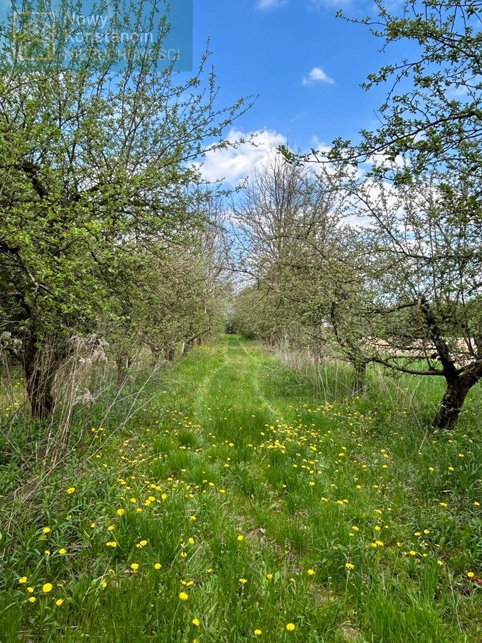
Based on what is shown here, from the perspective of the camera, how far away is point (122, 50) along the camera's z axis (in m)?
4.43

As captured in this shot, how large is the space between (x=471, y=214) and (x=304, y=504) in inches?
119

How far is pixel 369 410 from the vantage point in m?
5.81

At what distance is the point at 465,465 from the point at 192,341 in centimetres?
1273

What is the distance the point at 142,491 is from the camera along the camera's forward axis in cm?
322

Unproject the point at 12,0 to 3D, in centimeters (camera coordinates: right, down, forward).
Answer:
(-256, -359, 369)

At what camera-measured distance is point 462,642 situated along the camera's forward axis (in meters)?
1.83

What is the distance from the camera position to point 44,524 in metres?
2.56

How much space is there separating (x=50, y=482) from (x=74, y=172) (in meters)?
3.27

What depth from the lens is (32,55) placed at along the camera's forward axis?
147 inches

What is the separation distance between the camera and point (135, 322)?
488 cm

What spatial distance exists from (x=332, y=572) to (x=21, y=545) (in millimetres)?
2234

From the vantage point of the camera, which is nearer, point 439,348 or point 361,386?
point 439,348

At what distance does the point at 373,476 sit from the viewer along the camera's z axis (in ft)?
12.4

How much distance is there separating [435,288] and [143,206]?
4.07m

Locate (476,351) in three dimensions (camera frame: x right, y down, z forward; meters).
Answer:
(3.31, 0.43, 4.65)

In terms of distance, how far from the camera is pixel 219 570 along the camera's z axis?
7.64 feet

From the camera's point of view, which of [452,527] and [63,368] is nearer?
[452,527]

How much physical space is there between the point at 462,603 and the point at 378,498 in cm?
116

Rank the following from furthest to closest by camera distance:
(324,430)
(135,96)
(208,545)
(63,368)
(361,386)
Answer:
(361,386) > (324,430) > (135,96) > (63,368) > (208,545)

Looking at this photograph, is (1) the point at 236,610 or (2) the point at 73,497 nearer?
(1) the point at 236,610

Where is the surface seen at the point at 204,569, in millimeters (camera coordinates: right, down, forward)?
(-262, 1764, 2350)

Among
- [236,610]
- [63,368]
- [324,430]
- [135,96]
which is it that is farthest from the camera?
[324,430]
